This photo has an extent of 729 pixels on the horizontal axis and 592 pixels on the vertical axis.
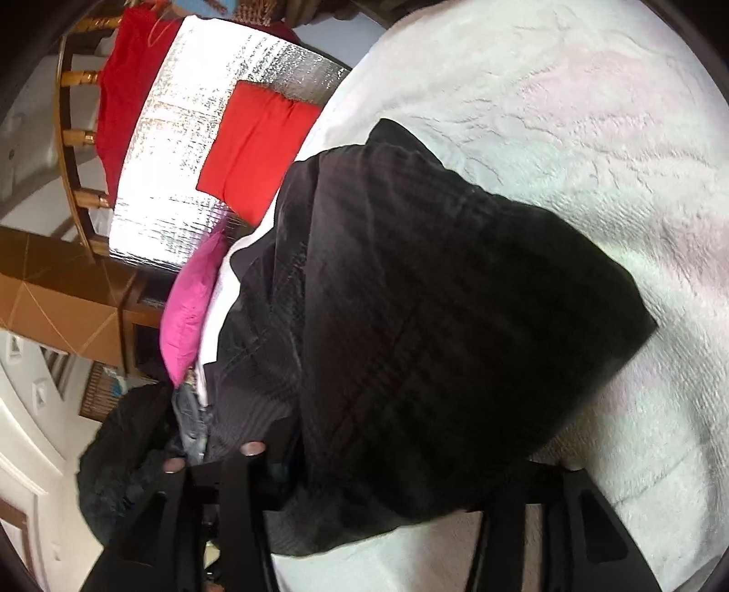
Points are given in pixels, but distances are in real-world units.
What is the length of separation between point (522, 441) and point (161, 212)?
3.785ft

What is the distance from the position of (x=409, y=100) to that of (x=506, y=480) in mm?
264

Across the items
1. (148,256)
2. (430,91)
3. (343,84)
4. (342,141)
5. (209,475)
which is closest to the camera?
(209,475)

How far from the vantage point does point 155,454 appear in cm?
58.8

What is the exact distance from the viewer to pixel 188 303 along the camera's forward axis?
1.880ft

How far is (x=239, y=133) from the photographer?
616 mm

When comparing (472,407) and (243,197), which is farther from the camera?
(243,197)

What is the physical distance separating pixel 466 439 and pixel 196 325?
2.426ft

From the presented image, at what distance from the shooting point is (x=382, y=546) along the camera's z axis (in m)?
0.113

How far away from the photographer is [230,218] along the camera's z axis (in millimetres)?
890

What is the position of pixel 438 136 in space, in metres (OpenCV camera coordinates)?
(0.045, -0.117, 0.147)

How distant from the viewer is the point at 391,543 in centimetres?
11.0

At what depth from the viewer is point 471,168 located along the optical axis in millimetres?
123

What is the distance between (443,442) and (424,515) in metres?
0.026

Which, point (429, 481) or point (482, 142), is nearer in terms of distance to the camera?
point (429, 481)

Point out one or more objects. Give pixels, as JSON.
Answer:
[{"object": "bedspread", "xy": [592, 114]}]

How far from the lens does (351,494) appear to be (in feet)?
0.258

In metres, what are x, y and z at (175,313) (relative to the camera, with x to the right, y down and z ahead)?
(-0.495, -0.014, 0.593)
